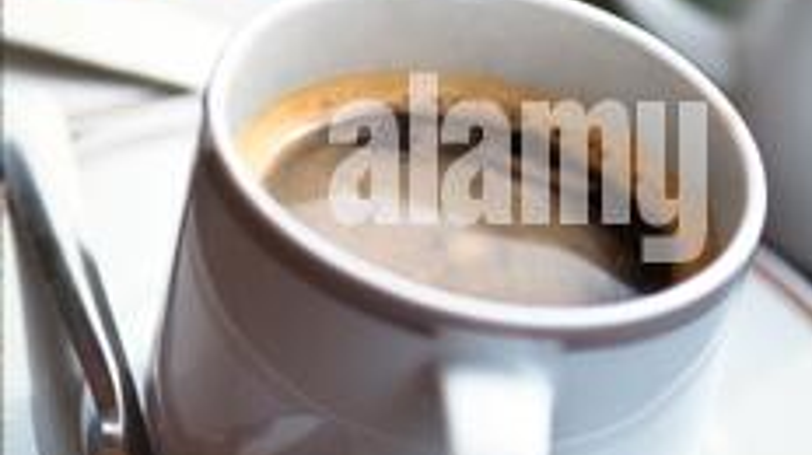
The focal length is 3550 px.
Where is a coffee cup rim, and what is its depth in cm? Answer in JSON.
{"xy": [449, 302], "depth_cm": 48.0}
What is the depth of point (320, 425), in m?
0.496
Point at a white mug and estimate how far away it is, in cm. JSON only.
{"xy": [414, 365], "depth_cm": 48.4}
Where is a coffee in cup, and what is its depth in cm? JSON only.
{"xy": [474, 187], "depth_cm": 54.1}
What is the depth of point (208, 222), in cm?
50.1
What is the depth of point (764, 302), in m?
0.594
